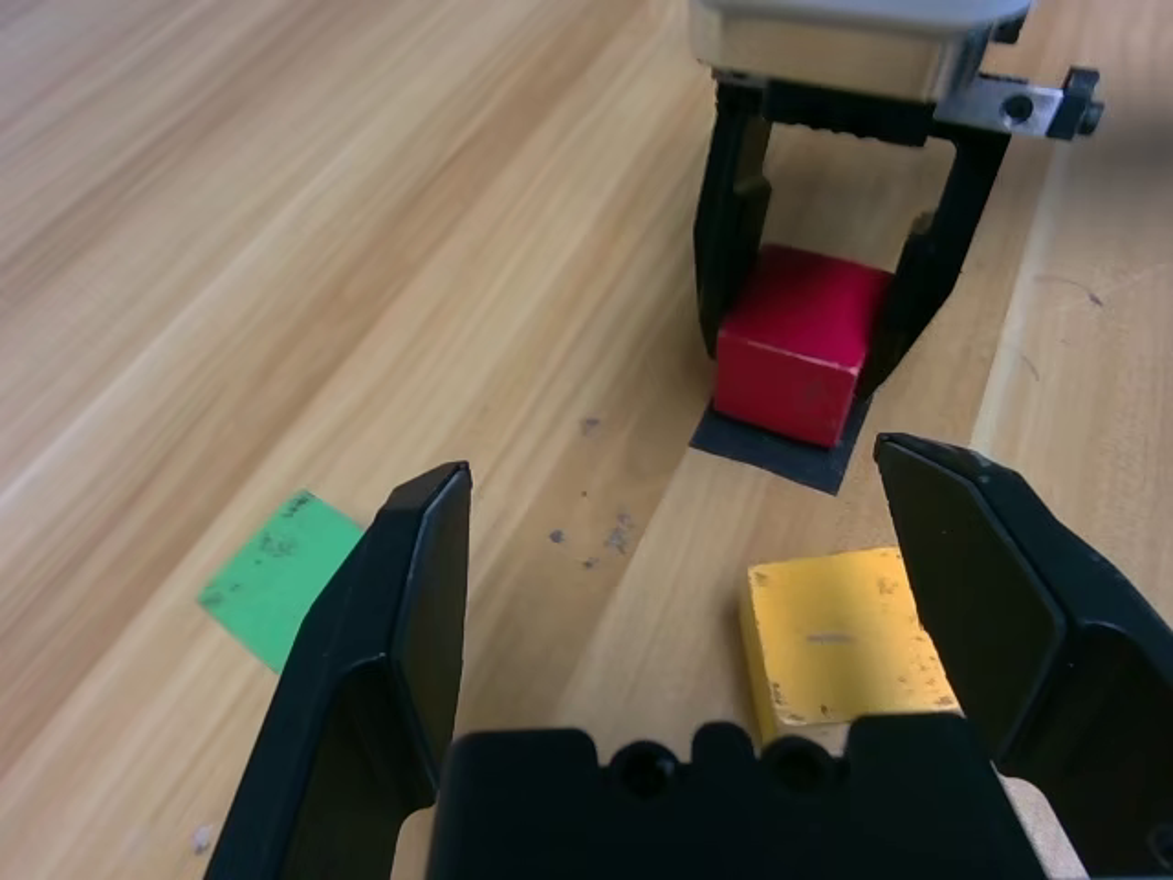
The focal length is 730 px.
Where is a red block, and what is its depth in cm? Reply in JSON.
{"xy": [801, 343], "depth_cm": 20.7}
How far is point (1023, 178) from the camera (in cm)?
28.6
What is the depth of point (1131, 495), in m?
0.212
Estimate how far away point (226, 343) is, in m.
0.293
